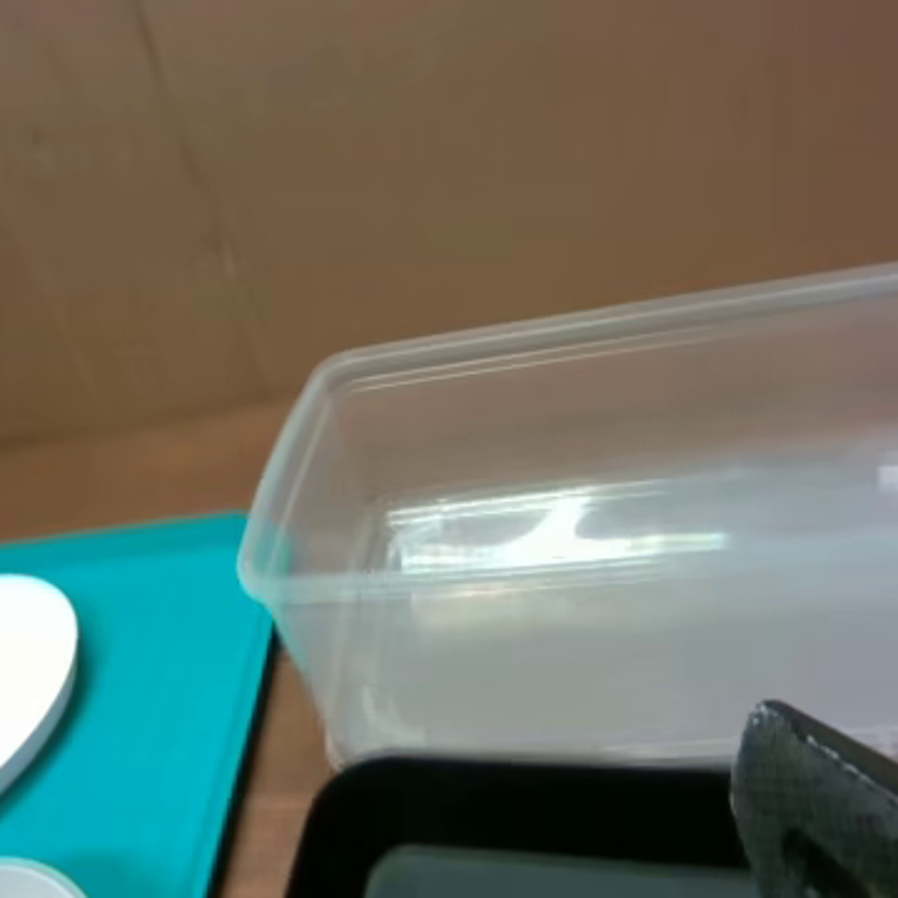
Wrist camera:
Prompt: how far is the teal tray at pixel <111, 811> off the gripper line vertically in the hand cam
Options: up 8.1 in | down 8.1 in
Response: down 8.1 in

Prompt: How much distance separates the camera from the teal tray at pixel <111, 811>?
Options: 13.2 in | 46.5 in | 24.8 in
Response: 13.2 in

Prompt: Do I correct left or right to get aligned with the teal tray at pixel <111, 811>?
Options: right | left
Response: left

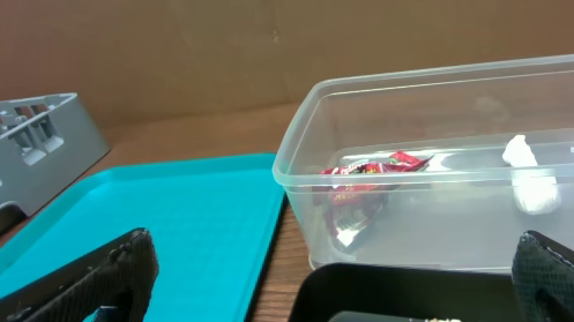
Prompt: How much distance separates the camera from the teal tray at pixel <206, 202>?
Options: 25.5 in | 58.3 in | 16.9 in | 38.6 in
Response: 16.9 in

Prompt: Do I correct left or right to get aligned with the teal tray at pixel <206, 202>?
Options: right | left
Response: left

